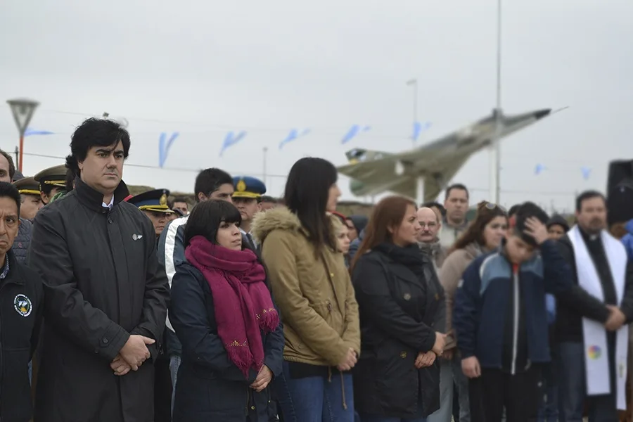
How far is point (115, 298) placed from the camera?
3.66m

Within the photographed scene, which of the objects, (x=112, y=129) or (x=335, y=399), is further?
(x=335, y=399)

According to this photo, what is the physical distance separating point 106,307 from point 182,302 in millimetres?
543

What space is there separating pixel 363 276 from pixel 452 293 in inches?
42.1

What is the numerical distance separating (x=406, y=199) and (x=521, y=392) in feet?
5.11

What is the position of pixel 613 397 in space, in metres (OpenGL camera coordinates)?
(2.23, -1.40, -5.66)

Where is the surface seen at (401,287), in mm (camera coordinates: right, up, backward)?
(561, -506, -4996)

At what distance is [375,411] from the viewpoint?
15.9 ft

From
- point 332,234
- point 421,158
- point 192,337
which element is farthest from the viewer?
point 421,158

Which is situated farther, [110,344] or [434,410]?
[434,410]

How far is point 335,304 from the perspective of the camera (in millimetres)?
4656

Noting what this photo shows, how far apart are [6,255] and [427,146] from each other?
10.6m

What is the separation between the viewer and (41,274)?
3566mm

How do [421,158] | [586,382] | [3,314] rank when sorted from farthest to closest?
[421,158]
[586,382]
[3,314]

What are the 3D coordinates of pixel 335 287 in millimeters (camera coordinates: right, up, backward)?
(120, -472, -4664)

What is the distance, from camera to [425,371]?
496 cm

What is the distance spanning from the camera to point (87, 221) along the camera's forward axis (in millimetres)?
3688

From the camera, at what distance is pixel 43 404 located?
3547 millimetres

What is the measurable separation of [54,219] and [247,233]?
200cm

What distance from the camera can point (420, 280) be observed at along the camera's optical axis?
16.7 feet

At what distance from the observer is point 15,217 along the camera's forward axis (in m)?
3.62

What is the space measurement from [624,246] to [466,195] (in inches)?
61.5

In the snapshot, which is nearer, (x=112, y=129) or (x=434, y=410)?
(x=112, y=129)
